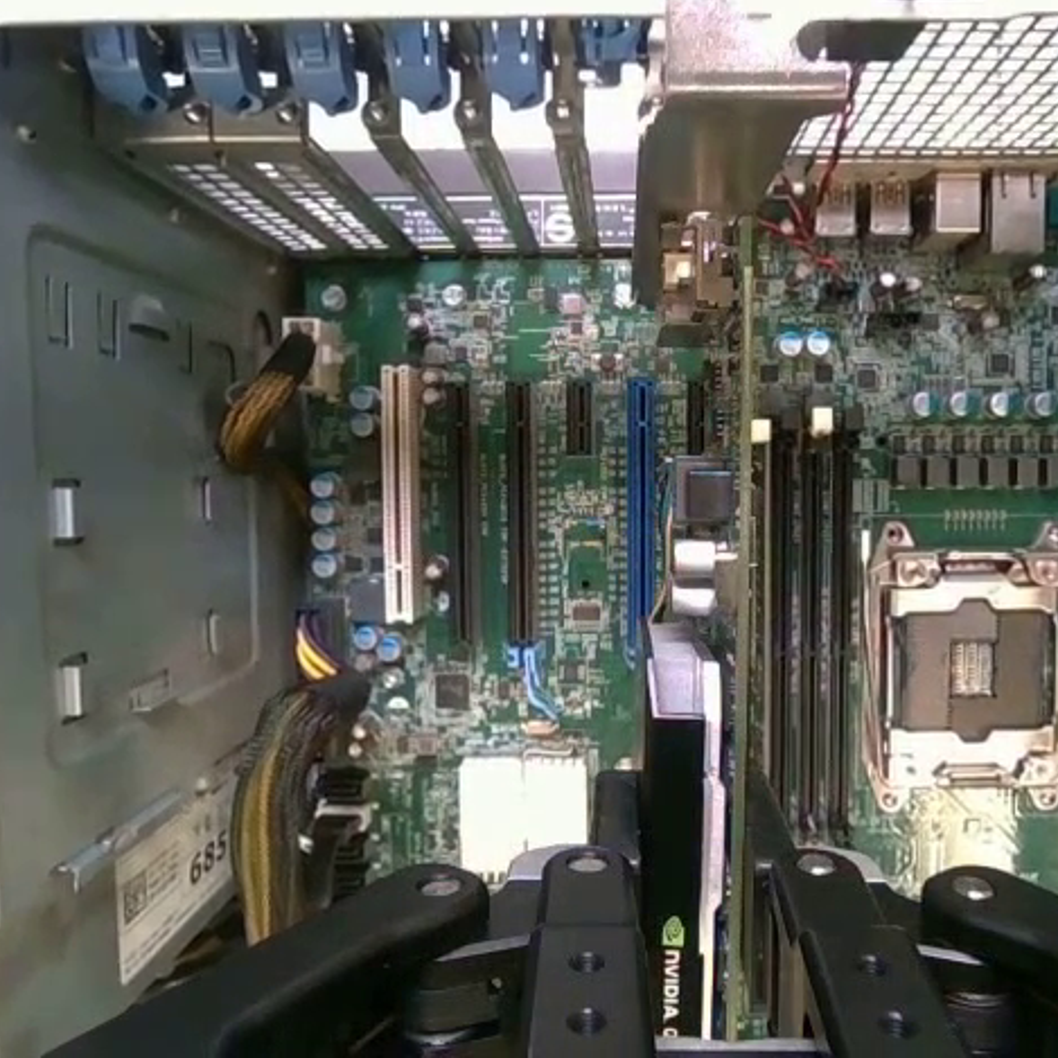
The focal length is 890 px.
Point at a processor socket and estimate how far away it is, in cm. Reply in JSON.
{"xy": [975, 630], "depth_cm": 30.7}
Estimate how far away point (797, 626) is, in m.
0.308
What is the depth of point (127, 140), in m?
0.196
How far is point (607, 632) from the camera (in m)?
0.310
